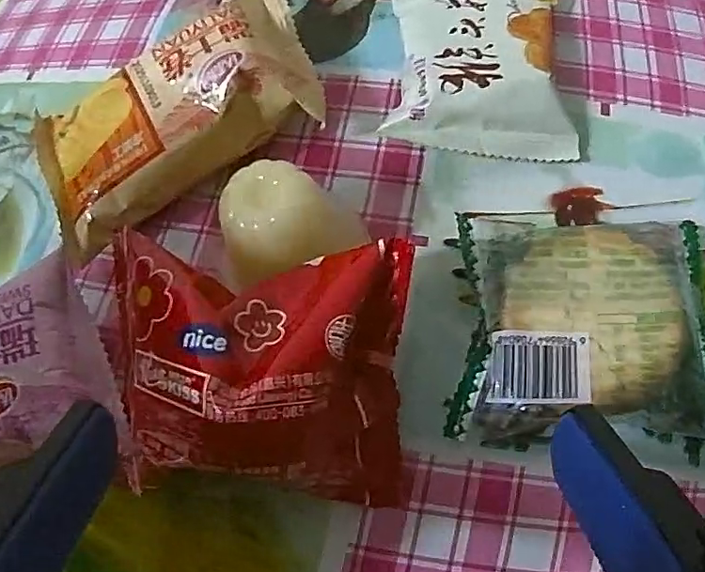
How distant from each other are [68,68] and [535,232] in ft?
0.685

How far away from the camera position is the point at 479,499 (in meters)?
0.144

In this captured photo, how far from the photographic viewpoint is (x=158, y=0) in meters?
0.229

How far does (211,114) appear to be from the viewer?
16.7 cm

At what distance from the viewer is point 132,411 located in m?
0.134

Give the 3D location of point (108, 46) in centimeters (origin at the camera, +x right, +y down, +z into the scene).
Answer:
(-10.8, -10.5, 22.3)

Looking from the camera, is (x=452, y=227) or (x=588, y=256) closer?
(x=588, y=256)

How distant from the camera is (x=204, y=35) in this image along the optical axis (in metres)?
0.171

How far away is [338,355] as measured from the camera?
0.124 meters

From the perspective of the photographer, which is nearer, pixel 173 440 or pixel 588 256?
pixel 173 440

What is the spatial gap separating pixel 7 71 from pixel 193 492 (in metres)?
0.218

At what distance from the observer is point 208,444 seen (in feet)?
0.384

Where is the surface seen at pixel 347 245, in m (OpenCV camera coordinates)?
(-0.001, -0.011, 0.161)

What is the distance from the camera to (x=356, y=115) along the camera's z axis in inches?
7.63

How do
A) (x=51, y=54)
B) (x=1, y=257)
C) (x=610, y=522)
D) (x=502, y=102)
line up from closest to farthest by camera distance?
(x=610, y=522)
(x=502, y=102)
(x=1, y=257)
(x=51, y=54)

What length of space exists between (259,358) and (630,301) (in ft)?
0.307

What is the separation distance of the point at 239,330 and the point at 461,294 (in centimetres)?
7.1

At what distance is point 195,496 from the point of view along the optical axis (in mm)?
152

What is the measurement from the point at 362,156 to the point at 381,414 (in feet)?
0.291

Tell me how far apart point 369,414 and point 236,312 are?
1.60 inches

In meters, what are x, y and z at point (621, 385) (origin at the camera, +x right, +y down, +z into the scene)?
(0.067, 0.026, 0.132)

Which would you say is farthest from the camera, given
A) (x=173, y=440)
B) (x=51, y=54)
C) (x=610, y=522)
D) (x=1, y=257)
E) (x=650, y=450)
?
(x=51, y=54)

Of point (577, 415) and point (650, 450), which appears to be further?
point (650, 450)
